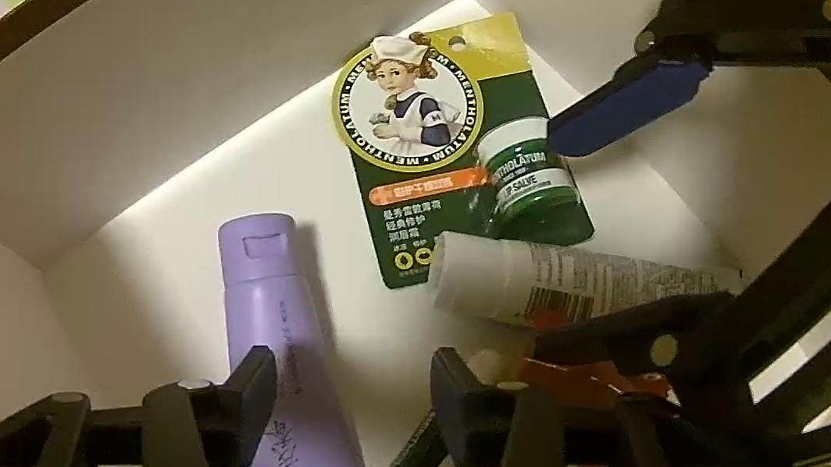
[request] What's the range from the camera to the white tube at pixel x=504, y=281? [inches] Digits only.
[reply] 7.6
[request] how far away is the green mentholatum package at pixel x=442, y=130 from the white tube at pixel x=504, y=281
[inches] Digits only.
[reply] 3.1
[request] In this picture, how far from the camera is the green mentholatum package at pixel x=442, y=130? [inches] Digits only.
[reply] 9.5
